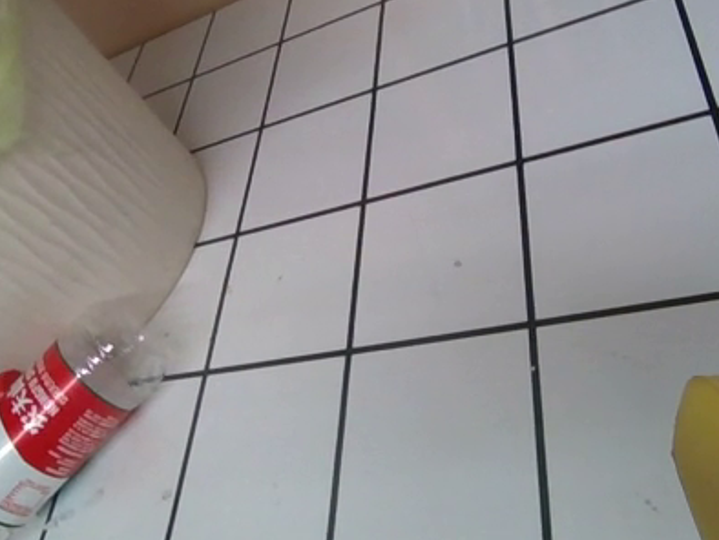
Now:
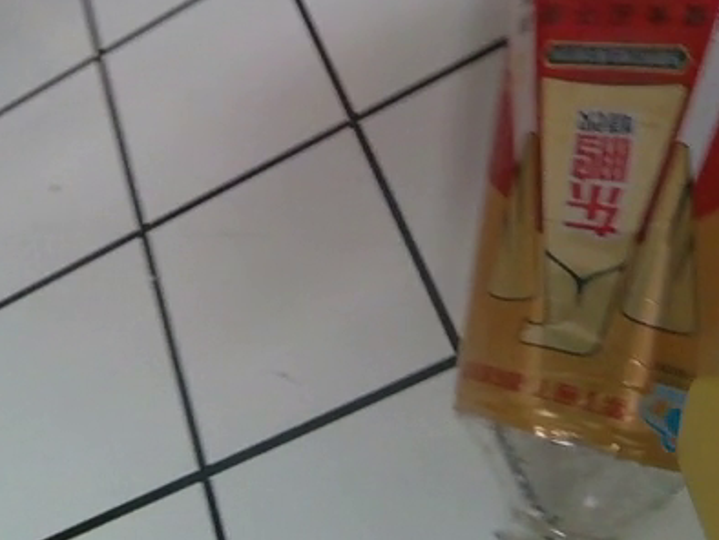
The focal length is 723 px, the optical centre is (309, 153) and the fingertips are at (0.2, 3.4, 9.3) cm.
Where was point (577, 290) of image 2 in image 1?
out of view
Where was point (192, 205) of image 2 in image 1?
[584, 317]
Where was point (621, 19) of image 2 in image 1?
out of view
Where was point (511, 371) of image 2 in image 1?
out of view
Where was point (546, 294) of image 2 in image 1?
out of view
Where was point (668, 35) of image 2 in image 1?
out of view
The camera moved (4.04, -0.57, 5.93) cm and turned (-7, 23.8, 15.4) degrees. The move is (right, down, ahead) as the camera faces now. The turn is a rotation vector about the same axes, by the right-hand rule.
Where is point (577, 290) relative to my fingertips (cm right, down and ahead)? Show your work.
Match in image 1: out of view, so can't triangulate
Estimated depth ≈ 17.0 cm
Right of the camera = (x − centre x) × depth ÷ focal length = (577 − 309) × 17.0 ÷ 723 = 6.3 cm
Down from the camera = (y − centre y) × depth ÷ focal length = (290 − 153) × 17.0 ÷ 723 = 3.2 cm
Offset = (right, down, depth) − fingertips = (6.3, 3.2, 17.0) − (0.2, 3.4, 9.3) = (6.1, -0.2, 7.7) cm
Between the fingers? no
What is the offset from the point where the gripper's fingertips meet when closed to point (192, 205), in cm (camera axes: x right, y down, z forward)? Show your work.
Match in image 1: (584, 317)
Lens distortion: small
Corrected for the turn = (584, 317) rotated by (7, -23.8, -15.4) degrees = (292, 184)
Shift in x = 292 − 192 = 100 px
Pixels from centre = 292 − 309 = -17 px
Depth = (focal length × move right − pixels from centre × move ahead) ÷ shift = (723 × 4.04 − (-17) × 5.93) ÷ 100 = (2920.92 − (-100.81)) ÷ 100 = 3021.73 ÷ 100 = 30.2 cm
Right of the camera = (x − centre x) × depth ÷ focal length = (192 − 309) × 30.2 ÷ 723 = -4.9 cm
Down from the camera = (y − centre y) × depth ÷ focal length = (205 − 153) × 30.2 ÷ 723 = 2.2 cm
Offset = (right, down, depth) − fingertips = (-4.9, 2.2, 30.2) − (0.2, 3.4, 9.3) = (-5.1, -1.2, 20.9) cm
Between the fingers? no
